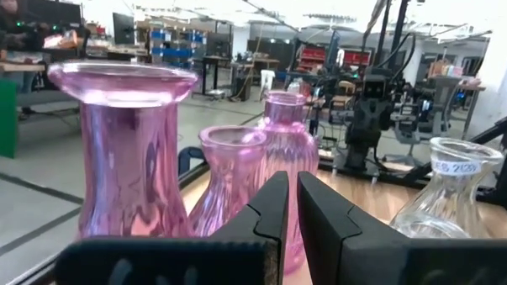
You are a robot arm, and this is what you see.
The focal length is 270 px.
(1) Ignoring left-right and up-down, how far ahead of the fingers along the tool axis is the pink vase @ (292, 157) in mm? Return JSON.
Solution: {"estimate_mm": 70}
